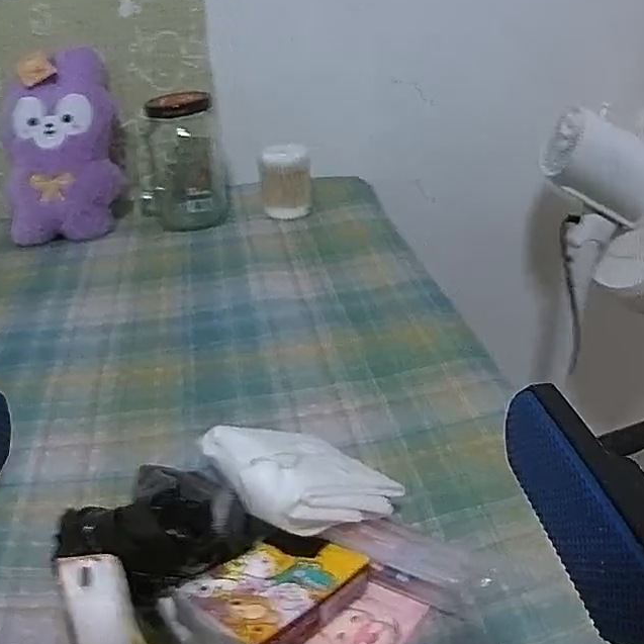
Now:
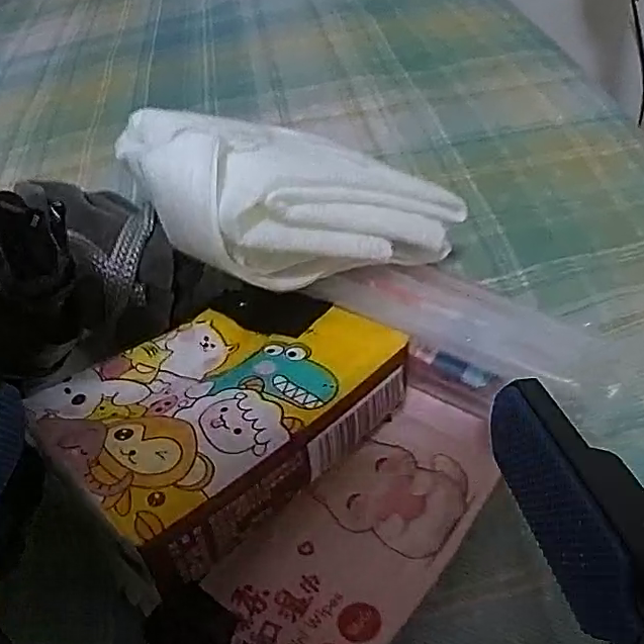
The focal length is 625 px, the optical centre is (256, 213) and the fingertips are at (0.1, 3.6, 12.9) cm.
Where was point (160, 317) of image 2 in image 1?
[236, 546]
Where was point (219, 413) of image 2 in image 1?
[280, 593]
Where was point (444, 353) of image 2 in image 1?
[387, 565]
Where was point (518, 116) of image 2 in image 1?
[446, 414]
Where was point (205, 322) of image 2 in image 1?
[263, 549]
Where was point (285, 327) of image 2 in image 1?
[306, 553]
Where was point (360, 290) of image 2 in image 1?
[343, 534]
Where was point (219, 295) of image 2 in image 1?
[269, 536]
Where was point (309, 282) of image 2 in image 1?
[319, 532]
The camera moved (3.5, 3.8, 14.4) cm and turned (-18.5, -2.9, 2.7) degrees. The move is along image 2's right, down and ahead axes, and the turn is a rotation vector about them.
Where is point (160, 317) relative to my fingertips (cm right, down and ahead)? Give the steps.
In image 1: (236, 546)
Lens distortion: noticeable, but triangulation still works here
Without the rotation = (236, 546) rotated by (18.5, 2.9, -2.7) degrees = (278, 318)
Disparity in x = 278 - 160 = 118 px
Pixels from centre = 278 - 256 = 22 px
Depth = (focal length × move right - pixels from centre × move ahead) / disparity = (625 × 3.5 - 22 × 14.4) / 118 = (2187.5 - 316.8) / 118 = 1870.7 / 118 = 15.9 cm
Right of the camera = (x - centre x) × depth / focal length = (160 - 256) × 15.9 / 625 = -2.4 cm
Down from the camera = (y - centre y) × depth / focal length = (317 - 213) × 15.9 / 625 = 2.6 cm
Offset = (right, down, depth) - fingertips = (-2.4, 2.6, 15.9) - (0.1, 3.6, 12.9) = (-2.5, -1.0, 3.0) cm
Between the fingers? no
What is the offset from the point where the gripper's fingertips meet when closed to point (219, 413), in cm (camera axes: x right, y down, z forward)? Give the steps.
In image 1: (280, 593)
Lens distortion: too large to triangulate
Depth ≈ 11.8 cm
Right of the camera = (x - centre x) × depth / focal length = (219 - 256) × 11.8 / 625 = -0.7 cm
Down from the camera = (y - centre y) × depth / focal length = (413 - 213) × 11.8 / 625 = 3.8 cm
Offset = (right, down, depth) - fingertips = (-0.7, 3.8, 11.8) - (0.1, 3.6, 12.9) = (-0.8, 0.2, -1.1) cm
Between the fingers? yes
